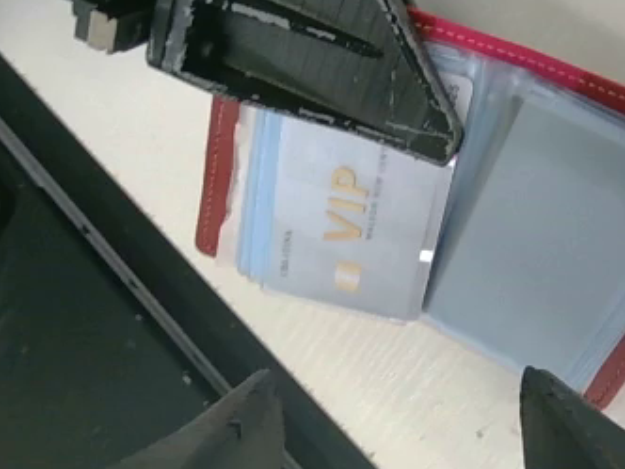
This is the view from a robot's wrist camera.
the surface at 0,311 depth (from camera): 16 inches.
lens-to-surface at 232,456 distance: 4 inches.
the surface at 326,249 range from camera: 9 inches.
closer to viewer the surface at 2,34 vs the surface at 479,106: The surface at 479,106.
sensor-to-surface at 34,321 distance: 15 inches.
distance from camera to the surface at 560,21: 10 inches.
